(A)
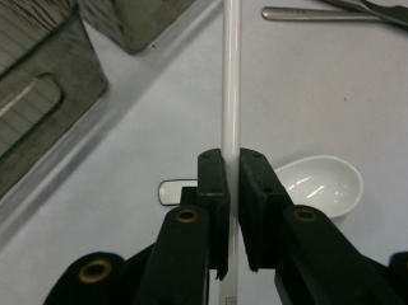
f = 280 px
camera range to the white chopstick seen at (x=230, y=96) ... 84 millimeters
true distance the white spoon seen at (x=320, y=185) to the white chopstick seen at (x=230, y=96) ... 138 millimeters
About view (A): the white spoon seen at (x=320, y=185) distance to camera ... 193 millimeters
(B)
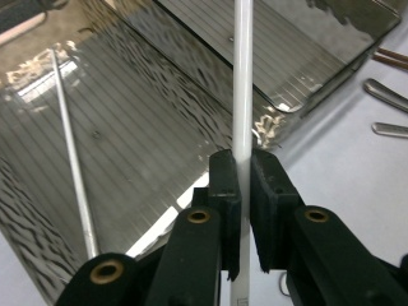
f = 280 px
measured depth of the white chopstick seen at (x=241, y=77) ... 83 millimeters
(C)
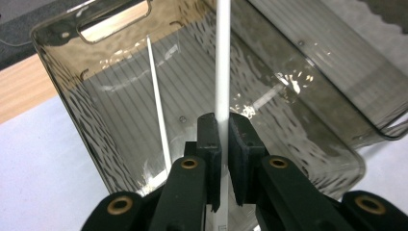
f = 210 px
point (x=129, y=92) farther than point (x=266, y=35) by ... 44 millimeters
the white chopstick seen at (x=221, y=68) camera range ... 85 millimeters
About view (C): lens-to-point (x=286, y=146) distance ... 220 millimeters
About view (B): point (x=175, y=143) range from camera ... 265 millimeters
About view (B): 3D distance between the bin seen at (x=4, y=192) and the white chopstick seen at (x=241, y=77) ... 200 millimeters
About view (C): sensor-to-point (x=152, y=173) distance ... 212 millimeters
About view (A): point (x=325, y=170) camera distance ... 192 millimeters
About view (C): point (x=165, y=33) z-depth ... 276 millimeters
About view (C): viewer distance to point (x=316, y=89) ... 182 millimeters
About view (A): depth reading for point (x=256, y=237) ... 75 millimeters
